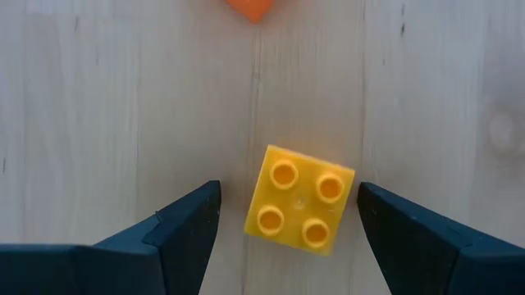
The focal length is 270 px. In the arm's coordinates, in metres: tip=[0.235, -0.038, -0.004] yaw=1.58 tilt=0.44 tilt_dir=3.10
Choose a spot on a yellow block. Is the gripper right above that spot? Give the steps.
Yellow block: pixel (299, 201)
Where the gripper would land: (289, 196)
Error right in the picture: about 0.001 m
Error up in the picture: about 0.000 m
Picture right, in the arm's axes = (cos(yaw), sin(yaw)) = (cos(1.58), sin(1.58)) = (-0.009, 1.000)
Picture up, in the arm's axes = (-sin(yaw), cos(yaw)) = (-1.000, -0.009)
Move = error right * picture right + error up * picture up = 0.001 * (-0.009, 1.000) + 0.000 * (-1.000, -0.009) = (0.000, 0.001) m
Target = tip + move = (0.235, -0.038) + (0.000, 0.001) = (0.235, -0.037) m
Length of the move = sqrt(0.000^2 + 0.001^2) = 0.001 m
Lined up (within 0.02 m)? 0.001 < 0.02, so yes
